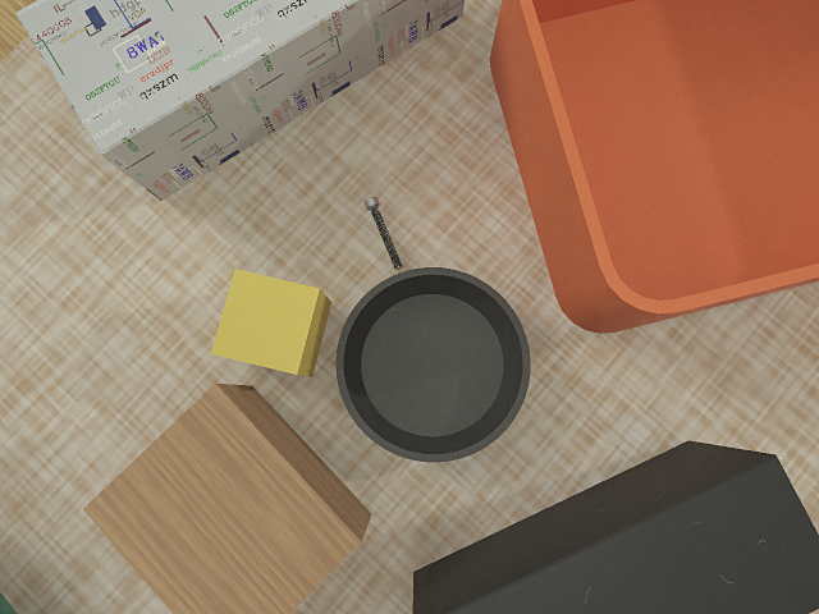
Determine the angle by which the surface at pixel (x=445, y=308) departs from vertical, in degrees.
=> 90
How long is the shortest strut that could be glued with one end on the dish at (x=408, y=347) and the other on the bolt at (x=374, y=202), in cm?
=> 0.9
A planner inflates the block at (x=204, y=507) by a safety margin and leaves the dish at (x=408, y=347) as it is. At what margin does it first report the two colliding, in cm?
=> 2.2
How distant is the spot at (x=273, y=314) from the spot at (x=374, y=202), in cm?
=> 6.9
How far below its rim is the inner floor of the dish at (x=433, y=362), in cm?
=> 1.2
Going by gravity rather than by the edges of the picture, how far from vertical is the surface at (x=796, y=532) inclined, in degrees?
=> 90
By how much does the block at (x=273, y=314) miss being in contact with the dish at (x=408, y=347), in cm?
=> 0.9
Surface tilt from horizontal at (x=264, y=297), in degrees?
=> 0
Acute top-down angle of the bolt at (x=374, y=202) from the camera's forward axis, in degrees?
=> 18
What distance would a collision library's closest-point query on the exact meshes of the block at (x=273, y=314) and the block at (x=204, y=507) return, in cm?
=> 0.9
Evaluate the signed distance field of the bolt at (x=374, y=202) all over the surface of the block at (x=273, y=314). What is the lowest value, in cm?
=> 3.1
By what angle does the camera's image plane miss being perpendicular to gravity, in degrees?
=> 8
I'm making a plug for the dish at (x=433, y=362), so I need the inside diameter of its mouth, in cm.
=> 7.2
